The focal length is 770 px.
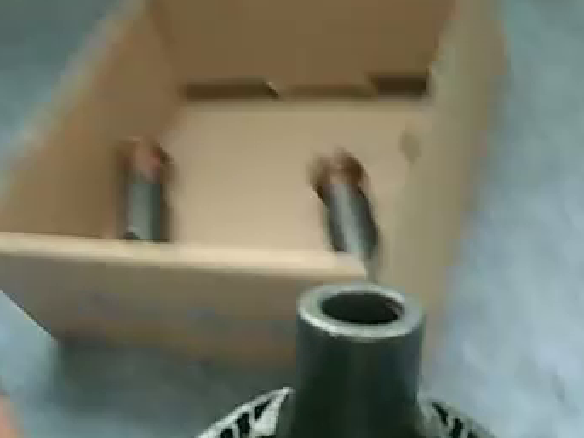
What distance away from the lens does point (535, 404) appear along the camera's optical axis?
0.20 metres

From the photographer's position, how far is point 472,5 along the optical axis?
26.1 cm

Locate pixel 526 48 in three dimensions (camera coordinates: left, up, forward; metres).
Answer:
(-0.096, 0.070, 0.309)

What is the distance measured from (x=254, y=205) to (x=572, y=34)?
0.476ft

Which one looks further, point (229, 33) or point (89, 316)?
point (229, 33)

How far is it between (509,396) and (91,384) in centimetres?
14.3

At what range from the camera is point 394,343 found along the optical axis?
98 mm

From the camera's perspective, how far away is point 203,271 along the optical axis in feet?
0.72

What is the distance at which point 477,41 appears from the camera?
0.27 metres

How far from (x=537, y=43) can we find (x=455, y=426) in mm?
237

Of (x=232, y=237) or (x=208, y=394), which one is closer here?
(x=208, y=394)

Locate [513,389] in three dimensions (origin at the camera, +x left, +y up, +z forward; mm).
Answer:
(-61, -47, 205)

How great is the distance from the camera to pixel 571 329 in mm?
211

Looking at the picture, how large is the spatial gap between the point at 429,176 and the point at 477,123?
0.05 m

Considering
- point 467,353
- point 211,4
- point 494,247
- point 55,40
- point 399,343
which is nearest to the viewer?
point 399,343

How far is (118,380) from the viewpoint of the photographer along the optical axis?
266 millimetres

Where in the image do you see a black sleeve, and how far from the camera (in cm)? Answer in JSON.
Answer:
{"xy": [353, 411], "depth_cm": 10.1}

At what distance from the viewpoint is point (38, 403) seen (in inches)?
10.75
